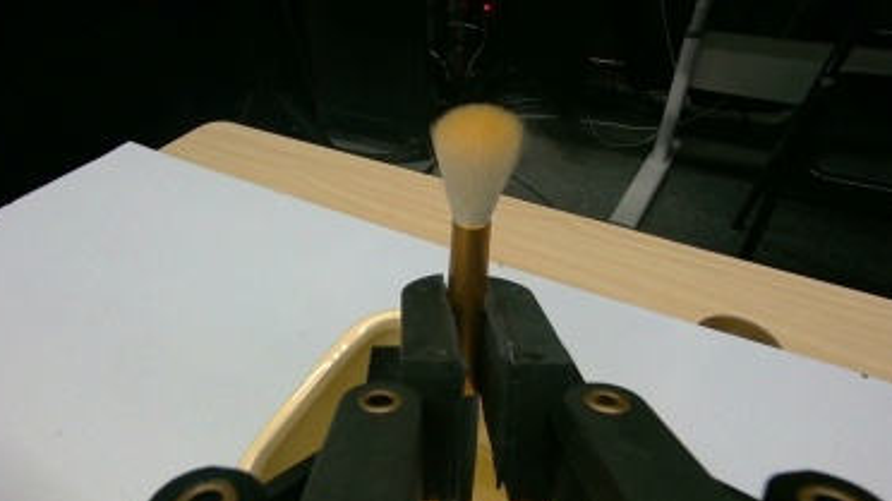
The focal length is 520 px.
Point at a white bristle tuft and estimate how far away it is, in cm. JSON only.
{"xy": [478, 130], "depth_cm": 8.1}
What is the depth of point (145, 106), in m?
1.358
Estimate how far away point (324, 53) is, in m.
1.519
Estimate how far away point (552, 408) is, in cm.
7.4
